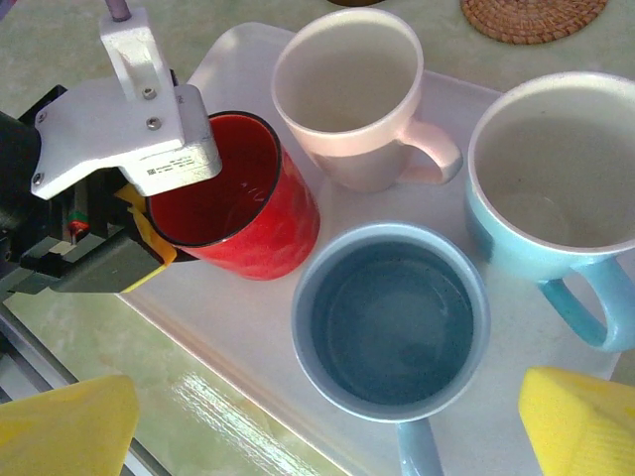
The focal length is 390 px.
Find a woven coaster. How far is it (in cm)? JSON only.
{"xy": [519, 22], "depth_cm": 29.6}
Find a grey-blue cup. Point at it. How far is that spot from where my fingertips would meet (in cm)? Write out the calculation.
Where the fingertips would meet: at (327, 389), depth: about 9.3 cm
Grey-blue cup: at (391, 321), depth: about 25.1 cm
Ahead = object depth - fingertip depth = 25.1 - 9.3 = 15.8 cm
Right of the fingertips: about 4.4 cm
Down from the fingertips: about 1.7 cm
Straight-line distance = sqrt(ahead^2 + right^2 + down^2) = sqrt(15.8^2 + 4.4^2 + 1.7^2) = 16.5 cm
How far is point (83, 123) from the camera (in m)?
0.163
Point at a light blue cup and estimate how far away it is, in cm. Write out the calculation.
Location: (552, 151)
Edge pixels: (550, 75), (550, 301)
Size in pixels = 301 - 75 = 226 px
True size: about 11.4 cm
Depth = focal length * true size / size in pixels = 390 * 11.4 / 226 = 19.7 cm
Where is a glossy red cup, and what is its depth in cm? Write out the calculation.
Location: (248, 220)
Edge pixels: (203, 259), (285, 150)
Size in pixels = sqrt((285 - 203)^2 + (259 - 150)^2) = 136 px
True size: about 7.4 cm
Depth = focal length * true size / size in pixels = 390 * 7.4 / 136 = 21.2 cm
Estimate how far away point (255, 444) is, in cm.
25.6
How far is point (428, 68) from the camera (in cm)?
31.1
